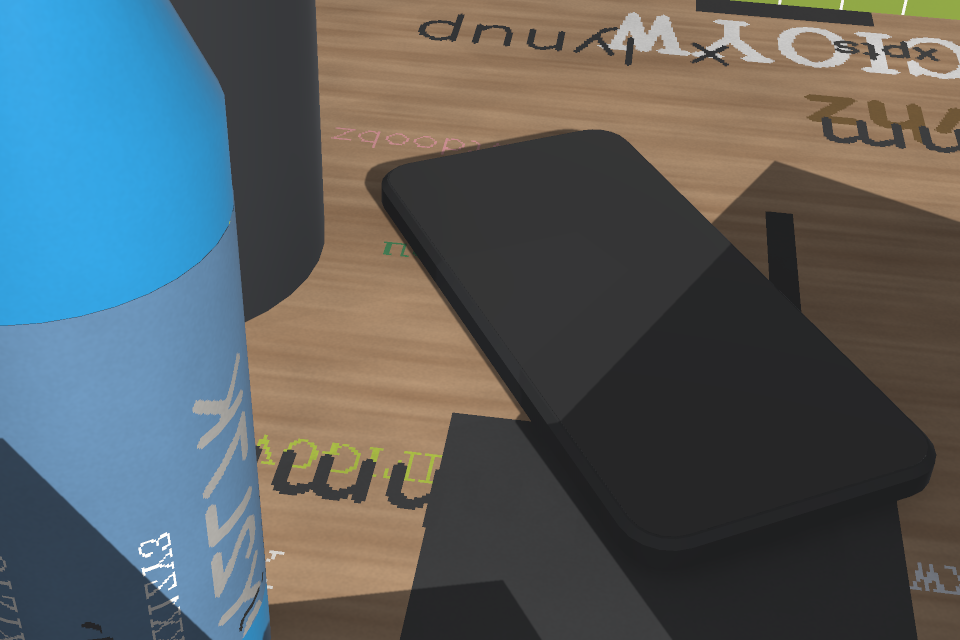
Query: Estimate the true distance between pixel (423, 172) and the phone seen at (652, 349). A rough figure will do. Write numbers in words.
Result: Nine centimetres.
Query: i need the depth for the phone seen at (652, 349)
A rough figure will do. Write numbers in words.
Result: Thirty centimetres.
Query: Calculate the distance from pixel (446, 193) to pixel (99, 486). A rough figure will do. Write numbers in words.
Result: Eighteen centimetres.
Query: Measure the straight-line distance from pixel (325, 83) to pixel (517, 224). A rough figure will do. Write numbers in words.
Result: Ten centimetres.
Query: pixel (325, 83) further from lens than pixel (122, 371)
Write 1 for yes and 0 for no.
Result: 1
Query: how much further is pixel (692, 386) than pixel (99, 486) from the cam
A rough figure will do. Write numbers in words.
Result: Eleven centimetres.
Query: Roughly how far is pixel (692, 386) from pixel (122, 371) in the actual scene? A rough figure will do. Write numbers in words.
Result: Fifteen centimetres.
